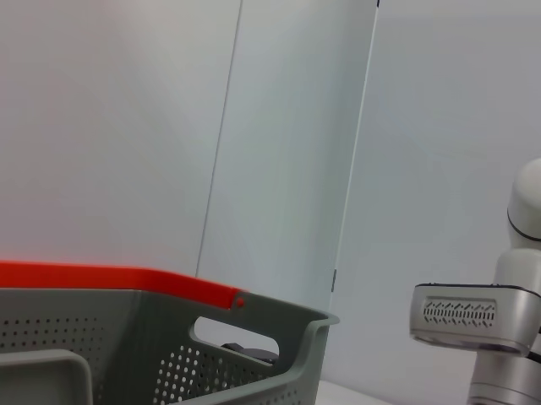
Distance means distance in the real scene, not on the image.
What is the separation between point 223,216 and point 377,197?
0.38 m

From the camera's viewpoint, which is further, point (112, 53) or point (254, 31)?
point (254, 31)

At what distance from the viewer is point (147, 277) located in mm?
577

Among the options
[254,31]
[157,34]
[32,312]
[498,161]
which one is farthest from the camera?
[498,161]

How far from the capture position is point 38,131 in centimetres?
47.3

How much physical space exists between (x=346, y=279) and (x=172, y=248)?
17.63 inches

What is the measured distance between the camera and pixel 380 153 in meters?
0.97

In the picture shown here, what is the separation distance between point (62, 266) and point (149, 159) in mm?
151

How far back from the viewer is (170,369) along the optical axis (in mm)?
543

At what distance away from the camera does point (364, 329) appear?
37.42 inches

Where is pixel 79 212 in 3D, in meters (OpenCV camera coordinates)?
(-0.186, 0.006, 0.518)

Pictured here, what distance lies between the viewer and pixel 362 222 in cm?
97.5

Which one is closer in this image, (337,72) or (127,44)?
(127,44)

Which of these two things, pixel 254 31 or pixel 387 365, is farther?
pixel 387 365

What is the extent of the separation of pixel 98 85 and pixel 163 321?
0.841 feet

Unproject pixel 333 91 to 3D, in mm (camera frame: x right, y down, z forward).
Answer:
(120, -201, 904)

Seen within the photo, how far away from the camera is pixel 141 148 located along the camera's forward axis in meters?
0.57

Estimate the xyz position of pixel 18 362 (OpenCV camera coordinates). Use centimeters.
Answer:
(-9.9, 6.3, 20.7)

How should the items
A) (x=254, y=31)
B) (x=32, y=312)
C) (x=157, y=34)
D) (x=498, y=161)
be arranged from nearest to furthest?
1. (x=32, y=312)
2. (x=157, y=34)
3. (x=254, y=31)
4. (x=498, y=161)

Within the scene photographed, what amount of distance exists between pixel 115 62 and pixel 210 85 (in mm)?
144

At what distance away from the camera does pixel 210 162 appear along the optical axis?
26.24 inches

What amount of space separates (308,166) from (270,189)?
11.6 centimetres

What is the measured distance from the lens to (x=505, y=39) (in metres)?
0.89
